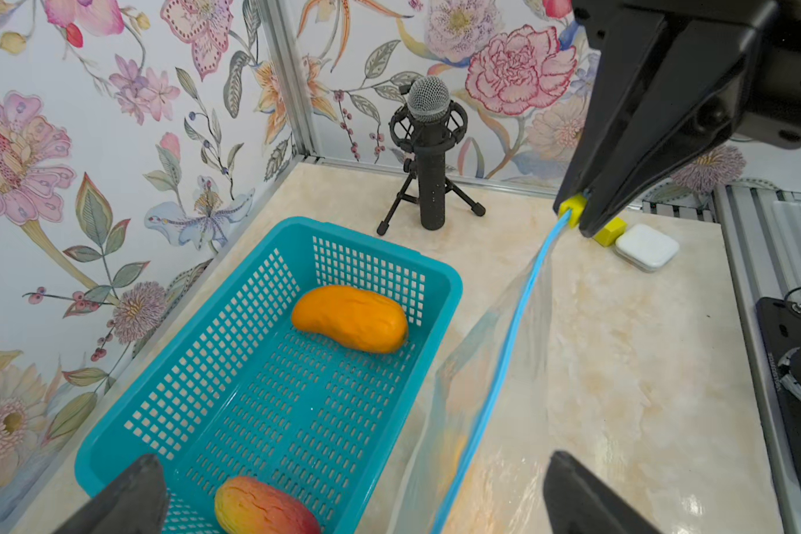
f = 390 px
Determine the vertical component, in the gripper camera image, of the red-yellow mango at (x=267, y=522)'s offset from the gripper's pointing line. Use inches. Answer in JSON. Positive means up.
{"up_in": -10.4}

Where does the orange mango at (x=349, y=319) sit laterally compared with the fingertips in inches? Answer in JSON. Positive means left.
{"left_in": 0.3}

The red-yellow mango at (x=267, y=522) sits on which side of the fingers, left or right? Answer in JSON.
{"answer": "left"}

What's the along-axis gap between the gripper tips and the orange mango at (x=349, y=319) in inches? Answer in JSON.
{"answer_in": 12.5}

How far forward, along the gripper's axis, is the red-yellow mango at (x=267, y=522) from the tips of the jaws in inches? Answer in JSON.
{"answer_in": 5.7}

